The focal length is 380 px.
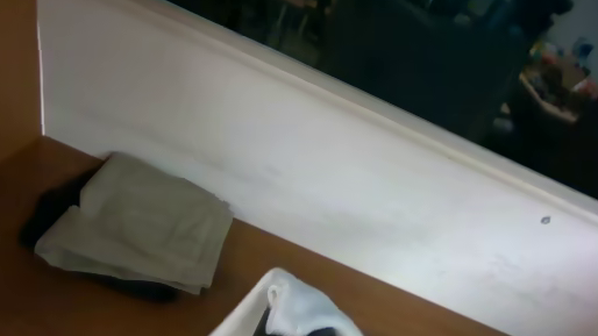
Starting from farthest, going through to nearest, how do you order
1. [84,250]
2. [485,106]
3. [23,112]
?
[23,112]
[485,106]
[84,250]

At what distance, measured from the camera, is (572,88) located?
67.4 cm

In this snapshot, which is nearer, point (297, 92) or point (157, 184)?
point (297, 92)

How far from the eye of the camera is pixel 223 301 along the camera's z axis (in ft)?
2.339

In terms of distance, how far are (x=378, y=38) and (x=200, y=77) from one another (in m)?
0.333

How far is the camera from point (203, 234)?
0.756 metres

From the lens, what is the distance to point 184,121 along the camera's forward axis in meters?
0.771

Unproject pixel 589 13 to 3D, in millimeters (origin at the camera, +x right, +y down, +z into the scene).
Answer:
(474, -253, 622)

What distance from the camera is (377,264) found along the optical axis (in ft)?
2.901

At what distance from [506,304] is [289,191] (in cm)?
58.6

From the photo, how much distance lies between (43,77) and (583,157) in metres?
1.092

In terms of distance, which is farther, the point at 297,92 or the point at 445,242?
the point at 445,242

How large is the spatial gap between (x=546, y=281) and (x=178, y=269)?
0.779 metres

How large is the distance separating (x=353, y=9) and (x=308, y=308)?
67.1cm

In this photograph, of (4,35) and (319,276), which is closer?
(4,35)

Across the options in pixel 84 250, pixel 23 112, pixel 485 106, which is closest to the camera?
pixel 84 250

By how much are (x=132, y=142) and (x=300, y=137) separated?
0.376 metres

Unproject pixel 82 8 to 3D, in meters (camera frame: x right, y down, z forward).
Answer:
(-0.390, -0.286, 0.687)

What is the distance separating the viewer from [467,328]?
2.929 feet

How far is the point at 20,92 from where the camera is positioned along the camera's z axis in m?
0.749

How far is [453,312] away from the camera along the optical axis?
917mm

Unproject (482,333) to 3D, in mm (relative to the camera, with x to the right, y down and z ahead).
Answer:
(449, 404, 899)

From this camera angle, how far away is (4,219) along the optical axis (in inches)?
26.47
